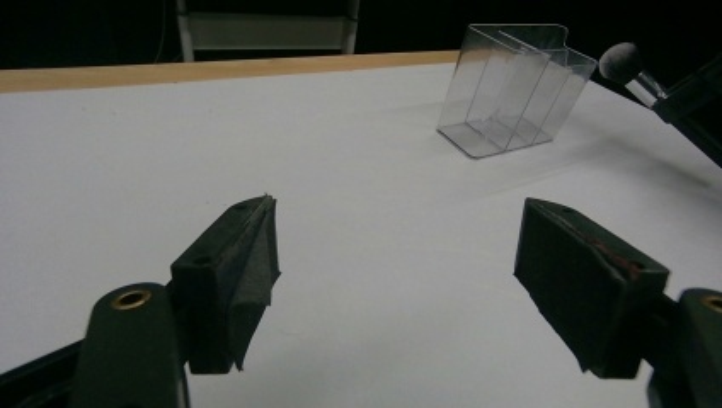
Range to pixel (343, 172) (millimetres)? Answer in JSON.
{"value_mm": 301}

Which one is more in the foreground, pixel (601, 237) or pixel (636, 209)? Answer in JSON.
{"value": "pixel (601, 237)"}

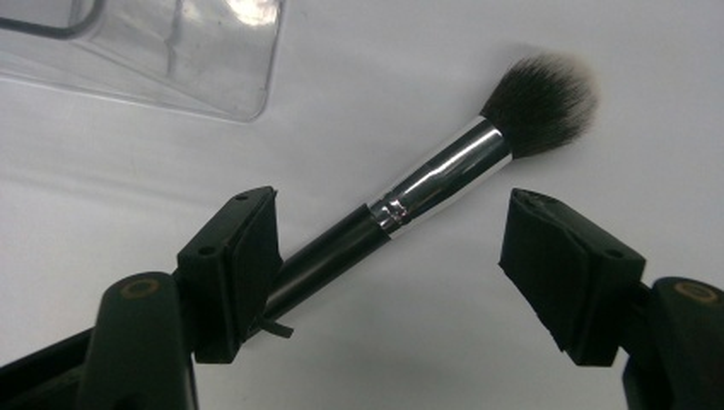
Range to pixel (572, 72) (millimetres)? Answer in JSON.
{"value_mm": 116}

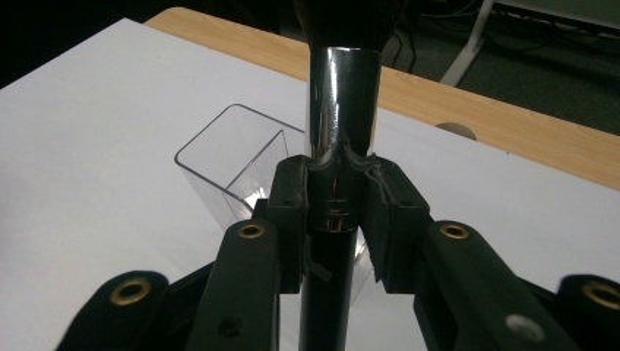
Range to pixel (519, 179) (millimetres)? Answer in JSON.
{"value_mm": 288}

